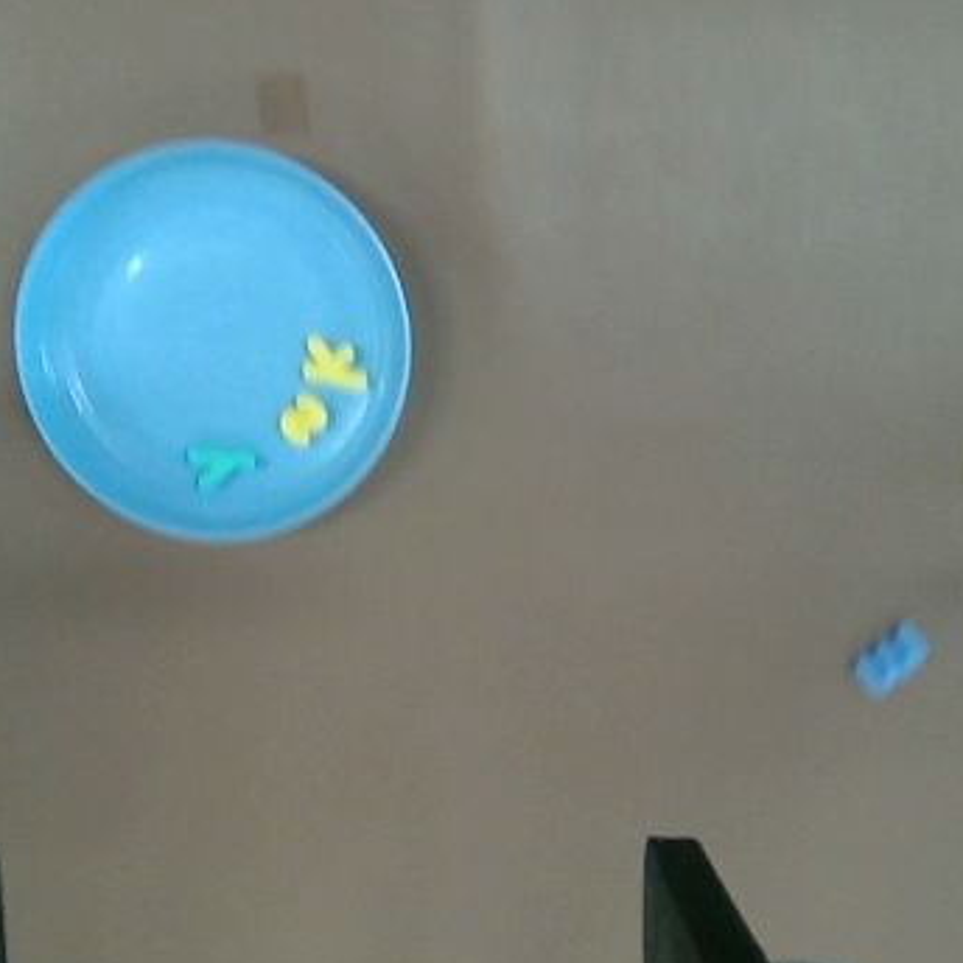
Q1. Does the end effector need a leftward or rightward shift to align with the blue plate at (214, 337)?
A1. I'd say left.

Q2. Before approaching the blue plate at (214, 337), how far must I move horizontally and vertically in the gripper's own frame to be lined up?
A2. It's 8.5 cm to the left and 8.6 cm up.

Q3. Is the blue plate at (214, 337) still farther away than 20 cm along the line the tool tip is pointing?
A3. Yes

